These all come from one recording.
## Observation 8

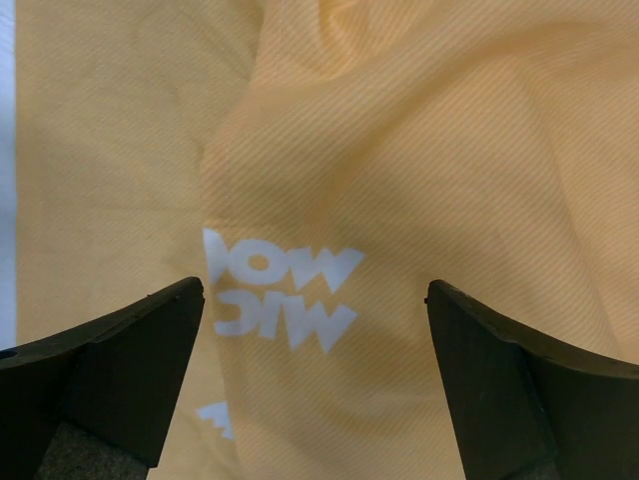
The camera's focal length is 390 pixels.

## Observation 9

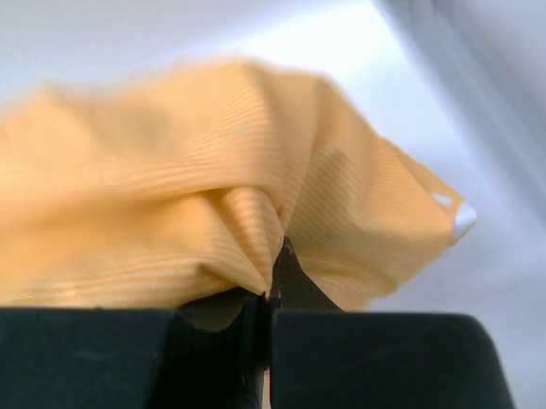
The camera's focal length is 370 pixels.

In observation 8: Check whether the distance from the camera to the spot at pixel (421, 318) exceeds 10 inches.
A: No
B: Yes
A
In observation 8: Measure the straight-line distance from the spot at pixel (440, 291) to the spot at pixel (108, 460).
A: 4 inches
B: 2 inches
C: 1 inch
A
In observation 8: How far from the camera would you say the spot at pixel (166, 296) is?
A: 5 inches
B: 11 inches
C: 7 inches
A
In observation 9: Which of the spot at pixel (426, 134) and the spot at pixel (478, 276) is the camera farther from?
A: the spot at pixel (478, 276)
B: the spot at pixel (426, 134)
B
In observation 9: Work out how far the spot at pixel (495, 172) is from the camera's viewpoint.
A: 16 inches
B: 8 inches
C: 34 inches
A
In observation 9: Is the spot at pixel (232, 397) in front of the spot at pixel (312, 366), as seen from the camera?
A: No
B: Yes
A
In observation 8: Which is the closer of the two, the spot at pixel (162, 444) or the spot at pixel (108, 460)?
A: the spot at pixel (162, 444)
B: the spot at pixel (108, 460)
B
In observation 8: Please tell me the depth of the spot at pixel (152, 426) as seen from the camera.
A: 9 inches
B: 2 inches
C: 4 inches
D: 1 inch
C
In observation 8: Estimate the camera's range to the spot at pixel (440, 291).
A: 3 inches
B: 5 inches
B
